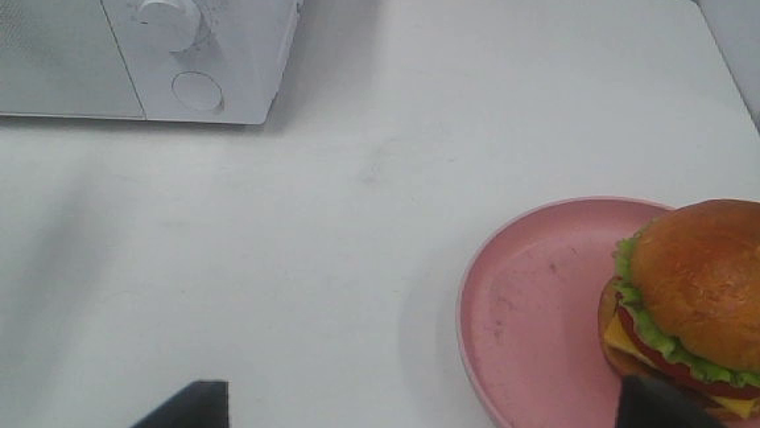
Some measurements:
Is the gap between the fingertips and the burger near 719,307 smaller than 10 cm?
1. No 2. Yes
Answer: 1.
Give the horizontal offset in the image from the fingertips to the shallow round pink plate near 528,321.
1. right 7 cm 2. left 7 cm
Answer: 1.
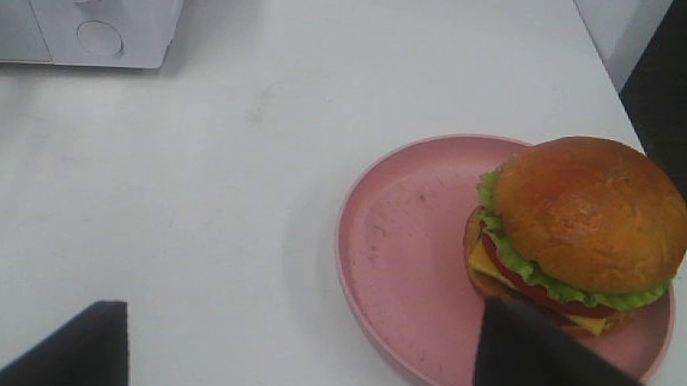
Is the gap between the fingertips and the pink plate near 411,270 smaller than 67 cm?
1. No 2. Yes
Answer: 2.
Give the horizontal offset in the image from the fingertips to the burger near 573,233.
1. right 14 cm 2. left 14 cm
Answer: 1.
